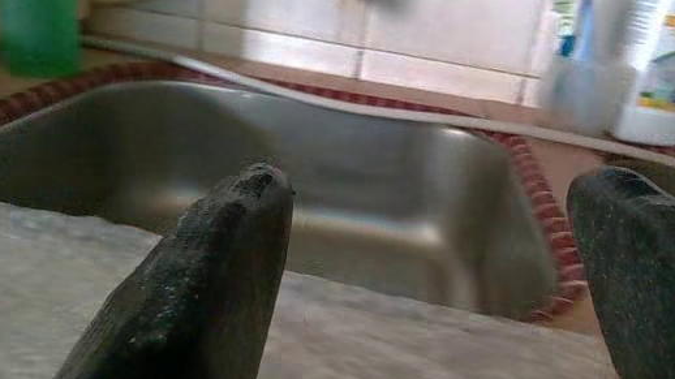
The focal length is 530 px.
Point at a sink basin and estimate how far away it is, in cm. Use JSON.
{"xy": [413, 210], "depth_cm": 56.8}
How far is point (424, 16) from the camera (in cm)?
59.2
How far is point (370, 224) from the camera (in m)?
0.58
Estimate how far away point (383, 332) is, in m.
0.19
